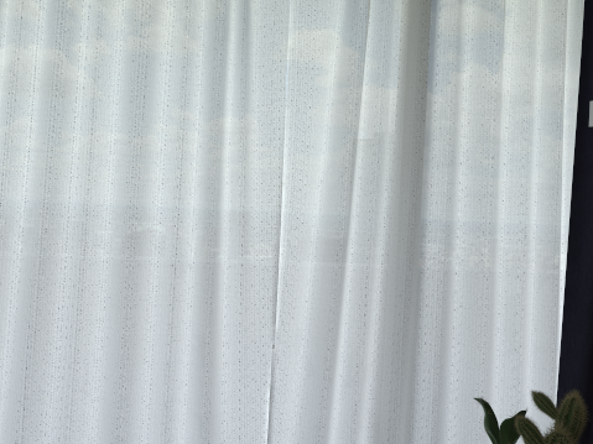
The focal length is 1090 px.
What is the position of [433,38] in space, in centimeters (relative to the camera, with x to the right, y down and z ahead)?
(44, -59, 345)

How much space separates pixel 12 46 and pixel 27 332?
0.83 metres

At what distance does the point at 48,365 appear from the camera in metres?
3.36

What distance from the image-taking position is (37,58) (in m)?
3.35

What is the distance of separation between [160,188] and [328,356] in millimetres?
727

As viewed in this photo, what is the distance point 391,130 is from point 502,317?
0.71 metres

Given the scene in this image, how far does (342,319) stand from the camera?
3.48 m

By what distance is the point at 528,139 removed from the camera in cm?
349

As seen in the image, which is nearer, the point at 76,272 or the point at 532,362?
the point at 76,272

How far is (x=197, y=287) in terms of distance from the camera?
3398 mm

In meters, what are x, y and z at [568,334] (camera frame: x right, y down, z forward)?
(0.88, 0.36, 3.49)

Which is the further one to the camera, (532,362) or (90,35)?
(532,362)

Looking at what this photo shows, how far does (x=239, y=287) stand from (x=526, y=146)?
1022 mm

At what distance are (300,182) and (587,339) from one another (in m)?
1.05

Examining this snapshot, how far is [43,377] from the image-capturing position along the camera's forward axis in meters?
3.35

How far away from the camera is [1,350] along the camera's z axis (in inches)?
132

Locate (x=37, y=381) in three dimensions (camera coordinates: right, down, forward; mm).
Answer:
(-744, 458, 3325)

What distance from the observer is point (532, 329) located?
3.57m

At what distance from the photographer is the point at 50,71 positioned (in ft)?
10.8

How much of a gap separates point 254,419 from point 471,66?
1.31m
